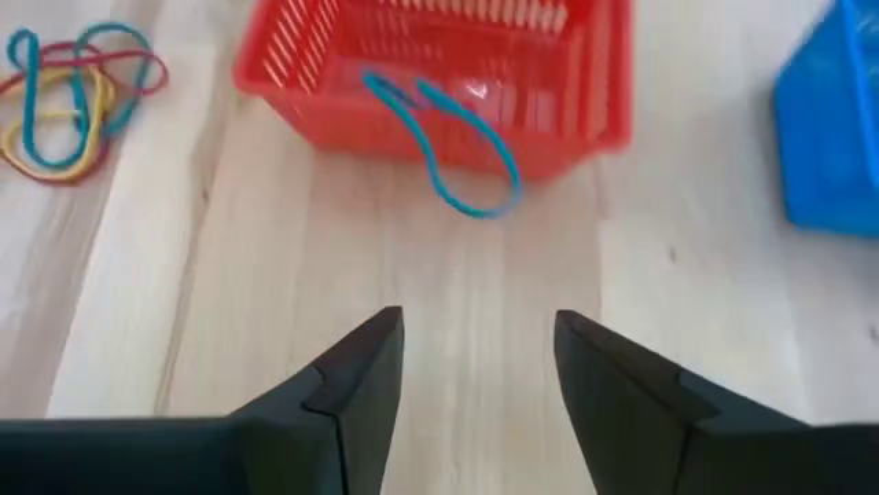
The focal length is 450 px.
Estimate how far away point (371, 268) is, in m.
0.20
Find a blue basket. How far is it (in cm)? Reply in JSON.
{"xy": [834, 131], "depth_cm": 20.0}
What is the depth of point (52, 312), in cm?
18.6
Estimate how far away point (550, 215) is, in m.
0.21
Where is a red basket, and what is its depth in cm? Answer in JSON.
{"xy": [437, 69], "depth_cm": 23.1}
